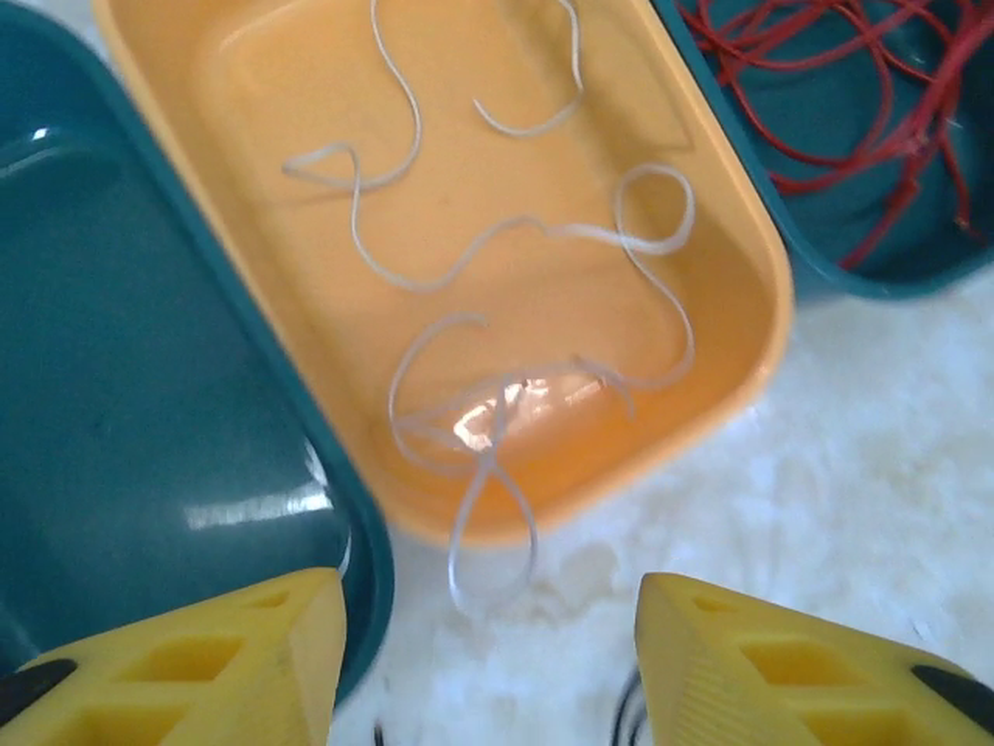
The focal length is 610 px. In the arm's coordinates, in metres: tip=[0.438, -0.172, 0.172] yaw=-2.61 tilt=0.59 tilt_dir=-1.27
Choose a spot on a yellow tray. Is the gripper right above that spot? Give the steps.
Yellow tray: pixel (235, 140)
Where the gripper would land: (445, 526)
Offset right in the picture: about -0.083 m
Offset up in the picture: about 0.145 m
Picture right, in the arm's axes = (cos(yaw), sin(yaw)) = (cos(-2.61), sin(-2.61)) = (-0.862, -0.507)
Picture up, in the arm's axes = (-sin(yaw), cos(yaw)) = (0.507, -0.862)
Move = offset right * picture right + offset up * picture up = -0.083 * (-0.862, -0.507) + 0.145 * (0.507, -0.862) = (0.145, -0.083) m
Goal = tip + move = (0.438, -0.172) + (0.145, -0.083) = (0.583, -0.255) m
Length of the move = sqrt(0.145^2 + (-0.083)^2) = 0.167 m
Lined up (within 0.02 m)? 0.167 >= 0.02, so no
